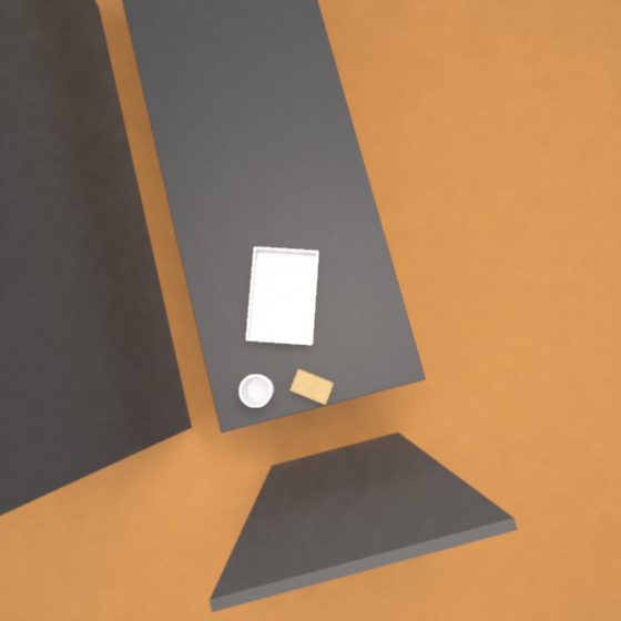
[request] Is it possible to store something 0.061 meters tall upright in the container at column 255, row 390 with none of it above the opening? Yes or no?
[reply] yes
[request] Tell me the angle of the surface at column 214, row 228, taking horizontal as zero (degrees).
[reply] roughly 0°
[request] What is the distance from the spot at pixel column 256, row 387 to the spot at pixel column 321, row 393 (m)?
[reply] roughly 0.157 meters
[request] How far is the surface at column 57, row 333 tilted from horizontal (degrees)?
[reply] roughly 90°
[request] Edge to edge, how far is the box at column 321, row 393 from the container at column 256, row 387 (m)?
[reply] roughly 0.039 meters
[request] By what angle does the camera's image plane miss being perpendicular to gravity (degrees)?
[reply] roughly 7°
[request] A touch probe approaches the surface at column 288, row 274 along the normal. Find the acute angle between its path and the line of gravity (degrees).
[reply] roughly 0°
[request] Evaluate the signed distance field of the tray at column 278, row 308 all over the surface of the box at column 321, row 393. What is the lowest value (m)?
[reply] roughly 0.059 meters
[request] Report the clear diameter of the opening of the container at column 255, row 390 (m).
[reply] roughly 0.065 meters
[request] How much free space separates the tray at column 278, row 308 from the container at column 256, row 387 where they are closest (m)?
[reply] roughly 0.079 meters
